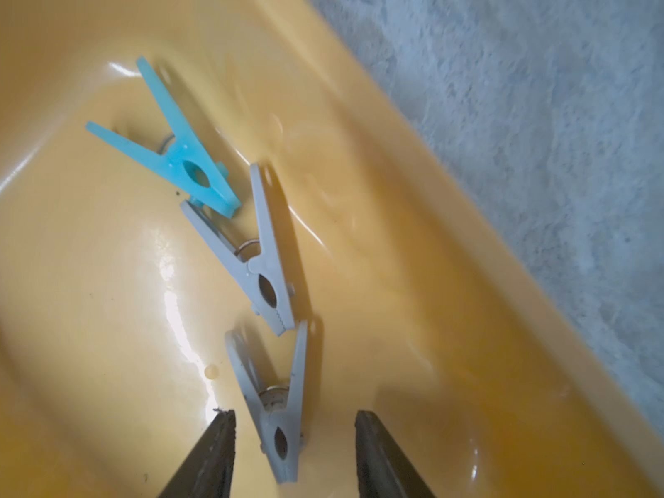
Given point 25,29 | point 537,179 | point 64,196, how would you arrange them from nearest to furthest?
1. point 25,29
2. point 64,196
3. point 537,179

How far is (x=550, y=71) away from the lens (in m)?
0.124

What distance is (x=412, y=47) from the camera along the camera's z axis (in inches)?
4.63

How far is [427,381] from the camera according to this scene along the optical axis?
0.119 metres

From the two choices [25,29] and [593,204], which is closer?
[25,29]

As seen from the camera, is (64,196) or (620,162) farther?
(620,162)

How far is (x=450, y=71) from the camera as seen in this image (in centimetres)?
11.9

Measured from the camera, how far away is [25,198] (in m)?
0.097

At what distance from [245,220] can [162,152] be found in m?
0.041

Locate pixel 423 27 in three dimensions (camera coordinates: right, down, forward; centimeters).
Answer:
(3.4, -8.0, 11.8)

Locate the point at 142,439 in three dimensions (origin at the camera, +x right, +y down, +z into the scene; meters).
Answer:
(-0.079, 0.074, 0.103)

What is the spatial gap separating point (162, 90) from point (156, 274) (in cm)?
6.4

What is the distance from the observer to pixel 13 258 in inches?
3.78

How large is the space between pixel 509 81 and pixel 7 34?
0.570ft

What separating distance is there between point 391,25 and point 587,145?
88 millimetres

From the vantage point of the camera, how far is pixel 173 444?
0.105 metres

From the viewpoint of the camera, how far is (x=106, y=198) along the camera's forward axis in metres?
0.101
